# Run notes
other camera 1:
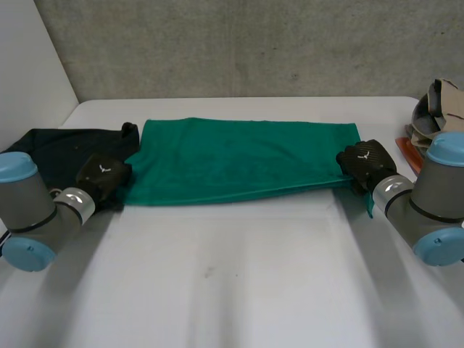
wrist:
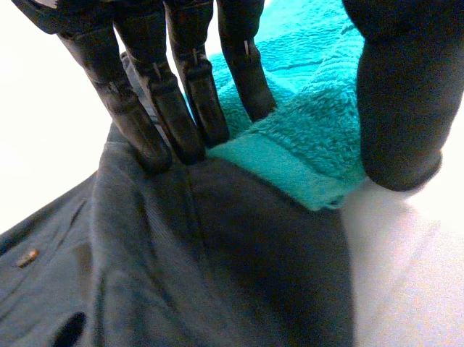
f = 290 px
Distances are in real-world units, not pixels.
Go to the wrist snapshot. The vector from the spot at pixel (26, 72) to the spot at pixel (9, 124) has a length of 91 millimetres.
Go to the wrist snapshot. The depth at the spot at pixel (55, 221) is 249 millimetres.
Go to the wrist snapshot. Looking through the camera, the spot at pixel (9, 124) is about 464 millimetres away.
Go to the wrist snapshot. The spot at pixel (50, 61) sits 471 millimetres from the camera.
